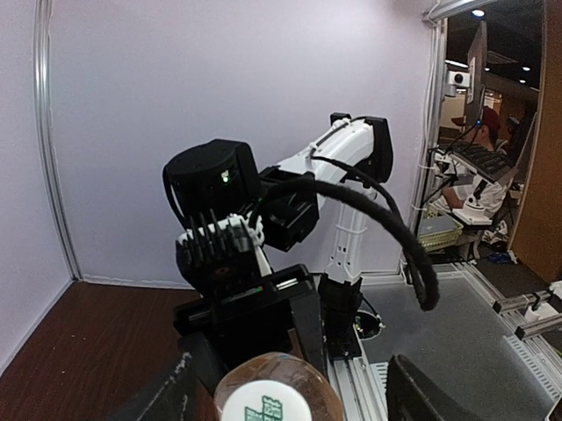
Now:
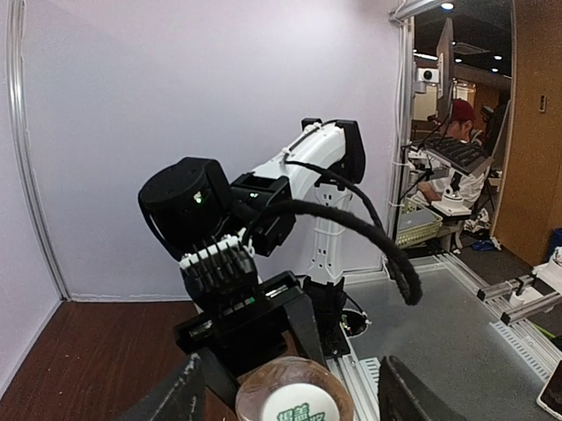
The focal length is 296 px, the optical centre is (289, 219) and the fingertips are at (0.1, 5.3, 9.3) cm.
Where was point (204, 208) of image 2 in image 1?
[229, 188]
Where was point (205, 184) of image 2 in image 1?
[233, 164]
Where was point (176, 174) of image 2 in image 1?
[206, 152]
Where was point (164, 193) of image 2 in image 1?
[191, 167]
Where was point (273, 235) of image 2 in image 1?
[295, 230]
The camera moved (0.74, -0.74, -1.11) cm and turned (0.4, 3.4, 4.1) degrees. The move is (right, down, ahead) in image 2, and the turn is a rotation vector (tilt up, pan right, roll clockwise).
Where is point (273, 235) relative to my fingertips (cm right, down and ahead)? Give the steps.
Same point in image 1: (295, 230)
Lens distortion: small
Without the rotation = (295, 230) rotated by (-0.4, -3.4, -4.1) degrees = (278, 232)
Parallax in x = 278 − 273 = 5 px, too small to triangulate
Estimated depth ≈ 28.3 cm
Right of the camera = (x − centre x) × depth / focal length = (273 − 289) × 28.3 / 296 = -1.5 cm
Down from the camera = (y − centre y) × depth / focal length = (235 − 219) × 28.3 / 296 = 1.5 cm
From the fingertips = (right, down, depth) − fingertips = (-1.5, 1.5, 28.3) − (0.1, 5.3, 9.3) = (-1.6, -3.8, 19.0) cm
Would the fingertips close on that exact spot? no
